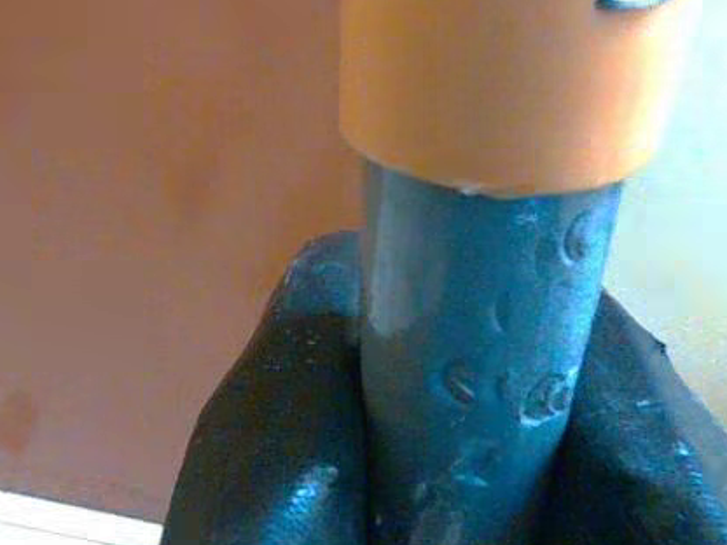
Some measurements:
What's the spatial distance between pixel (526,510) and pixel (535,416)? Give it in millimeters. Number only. 13
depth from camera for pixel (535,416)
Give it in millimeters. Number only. 62
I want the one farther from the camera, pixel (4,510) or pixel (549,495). pixel (4,510)
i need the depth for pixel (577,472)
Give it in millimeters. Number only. 65
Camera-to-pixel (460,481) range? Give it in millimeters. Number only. 65
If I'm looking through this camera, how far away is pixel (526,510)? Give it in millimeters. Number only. 69
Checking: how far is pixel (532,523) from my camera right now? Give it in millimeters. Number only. 72
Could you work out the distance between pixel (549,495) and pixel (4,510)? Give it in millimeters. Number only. 934
